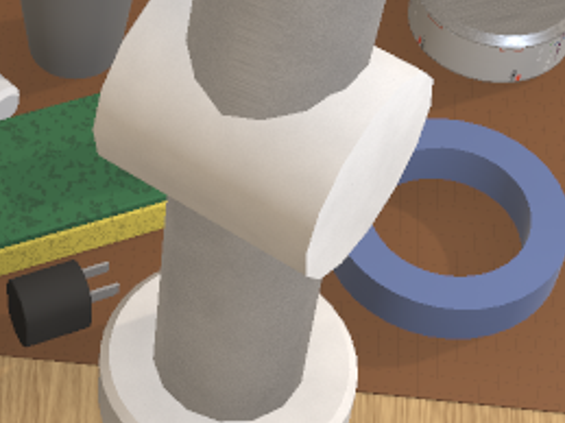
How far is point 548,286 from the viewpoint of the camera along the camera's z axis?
928mm

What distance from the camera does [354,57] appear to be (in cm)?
67.8

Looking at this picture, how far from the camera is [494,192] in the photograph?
0.971 metres

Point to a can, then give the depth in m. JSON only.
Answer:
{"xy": [496, 5], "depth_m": 1.005}

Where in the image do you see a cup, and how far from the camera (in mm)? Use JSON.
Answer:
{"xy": [88, 3], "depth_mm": 941}

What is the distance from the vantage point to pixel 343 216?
2.346 ft

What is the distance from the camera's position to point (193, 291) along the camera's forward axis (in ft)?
2.549

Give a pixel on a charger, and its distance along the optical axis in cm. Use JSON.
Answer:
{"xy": [53, 301], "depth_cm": 87.2}

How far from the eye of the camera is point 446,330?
0.916 m

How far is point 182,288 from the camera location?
0.783 m
